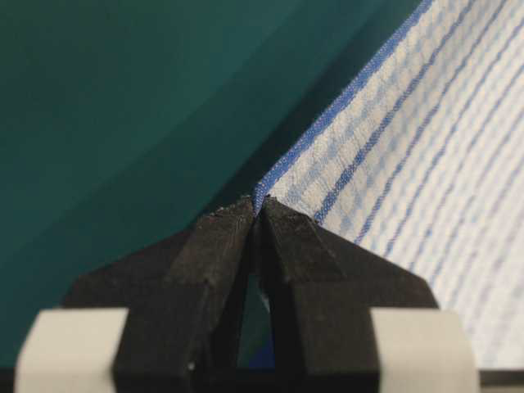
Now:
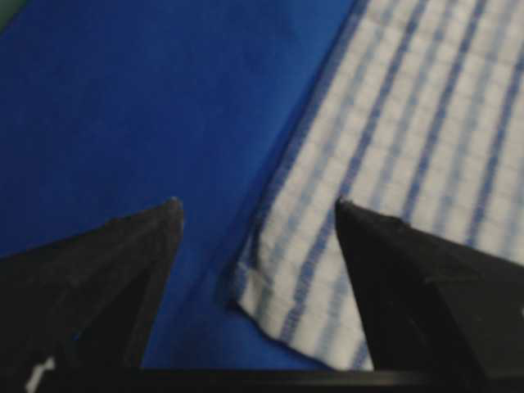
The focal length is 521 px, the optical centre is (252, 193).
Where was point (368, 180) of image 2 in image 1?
out of view
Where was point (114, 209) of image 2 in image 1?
out of view
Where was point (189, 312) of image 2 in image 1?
out of view
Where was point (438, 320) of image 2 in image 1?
on the gripper
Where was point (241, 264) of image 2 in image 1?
out of view
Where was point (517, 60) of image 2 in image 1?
out of view
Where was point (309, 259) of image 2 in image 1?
out of view
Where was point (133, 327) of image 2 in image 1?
on the gripper
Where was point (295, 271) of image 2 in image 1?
out of view
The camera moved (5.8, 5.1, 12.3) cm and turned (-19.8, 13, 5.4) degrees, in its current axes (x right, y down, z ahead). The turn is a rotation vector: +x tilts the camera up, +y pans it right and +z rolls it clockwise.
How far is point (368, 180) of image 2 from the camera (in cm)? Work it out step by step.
In image 1: out of view, so can't triangulate
Depth by eye ≈ 22.3 cm
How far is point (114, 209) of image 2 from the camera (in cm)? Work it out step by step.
In image 1: out of view, so can't triangulate
Depth by eye ≈ 22.2 cm
